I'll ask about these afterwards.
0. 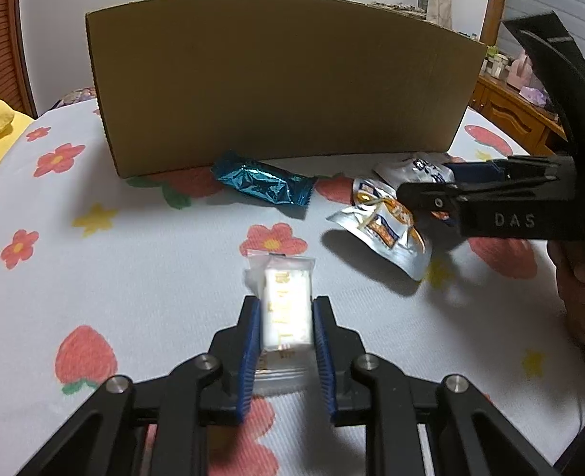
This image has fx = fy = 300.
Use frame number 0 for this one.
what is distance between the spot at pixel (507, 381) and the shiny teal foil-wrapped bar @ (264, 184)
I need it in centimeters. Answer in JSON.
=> {"answer_cm": 18.6}
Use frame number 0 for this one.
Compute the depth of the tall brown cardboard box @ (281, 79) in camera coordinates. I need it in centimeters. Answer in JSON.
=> {"answer_cm": 16.8}
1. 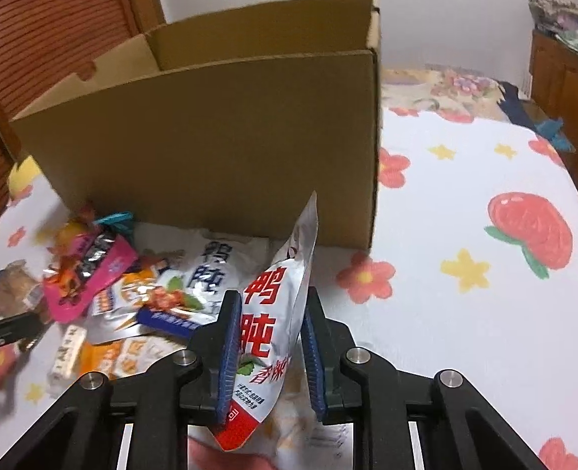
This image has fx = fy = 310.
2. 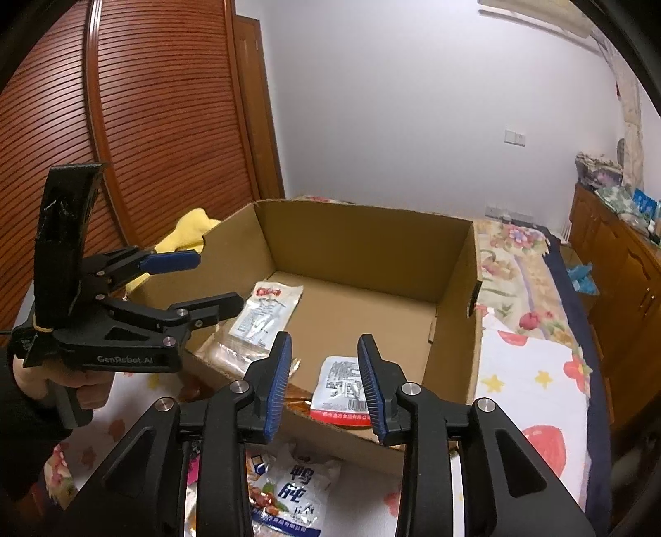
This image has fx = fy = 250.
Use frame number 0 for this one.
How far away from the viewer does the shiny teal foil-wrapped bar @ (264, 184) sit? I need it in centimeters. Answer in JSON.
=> {"answer_cm": 17.9}
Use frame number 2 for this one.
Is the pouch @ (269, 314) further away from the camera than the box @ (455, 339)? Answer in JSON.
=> {"answer": true}
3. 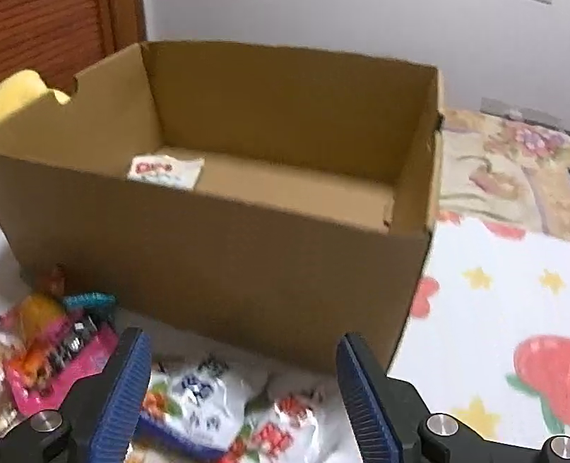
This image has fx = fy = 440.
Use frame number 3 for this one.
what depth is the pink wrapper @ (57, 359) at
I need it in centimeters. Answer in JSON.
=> {"answer_cm": 23.5}
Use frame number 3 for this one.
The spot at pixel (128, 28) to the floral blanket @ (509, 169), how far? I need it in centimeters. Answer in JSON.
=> {"answer_cm": 188.7}
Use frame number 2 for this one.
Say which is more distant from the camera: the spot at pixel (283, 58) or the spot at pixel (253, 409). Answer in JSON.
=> {"answer": "spot at pixel (283, 58)"}
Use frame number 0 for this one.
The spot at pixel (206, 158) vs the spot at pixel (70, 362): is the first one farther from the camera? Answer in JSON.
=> {"answer": true}
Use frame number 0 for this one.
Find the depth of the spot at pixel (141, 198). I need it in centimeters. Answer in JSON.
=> {"answer_cm": 17.7}
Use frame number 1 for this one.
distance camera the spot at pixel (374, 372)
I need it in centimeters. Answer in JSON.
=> {"answer_cm": 7.4}
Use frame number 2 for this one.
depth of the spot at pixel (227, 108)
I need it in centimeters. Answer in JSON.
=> {"answer_cm": 92.0}
